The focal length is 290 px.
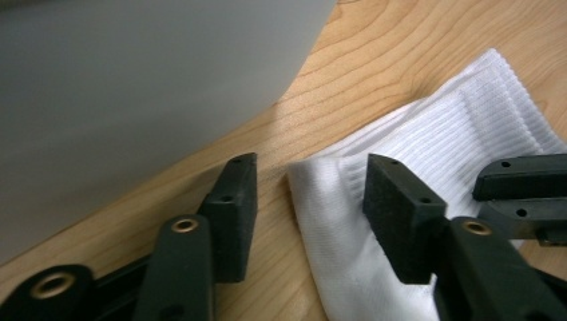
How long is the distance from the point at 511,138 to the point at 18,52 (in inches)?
7.32

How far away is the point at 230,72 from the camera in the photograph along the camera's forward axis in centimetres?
7.2

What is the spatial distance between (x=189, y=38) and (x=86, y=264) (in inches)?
3.04

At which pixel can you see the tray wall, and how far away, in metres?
[147, 100], 0.058 metres

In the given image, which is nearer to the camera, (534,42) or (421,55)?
(421,55)

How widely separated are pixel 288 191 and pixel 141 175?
5.1 cm

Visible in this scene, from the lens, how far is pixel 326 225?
3.60 inches

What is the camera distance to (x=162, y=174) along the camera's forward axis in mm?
104

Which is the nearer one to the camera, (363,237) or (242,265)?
(242,265)

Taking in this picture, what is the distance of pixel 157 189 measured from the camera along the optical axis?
10.2 cm

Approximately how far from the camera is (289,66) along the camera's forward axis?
0.317 ft

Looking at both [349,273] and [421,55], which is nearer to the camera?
[349,273]

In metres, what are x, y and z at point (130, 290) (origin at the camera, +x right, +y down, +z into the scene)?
(-0.032, 0.027, 0.060)

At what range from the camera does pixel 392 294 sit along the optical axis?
0.302ft

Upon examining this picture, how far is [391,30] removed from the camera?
0.185 meters

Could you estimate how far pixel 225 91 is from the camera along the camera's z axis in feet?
0.258

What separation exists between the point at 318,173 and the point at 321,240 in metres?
0.021

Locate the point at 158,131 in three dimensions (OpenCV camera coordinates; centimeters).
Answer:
(-3.2, -0.8, 7.2)
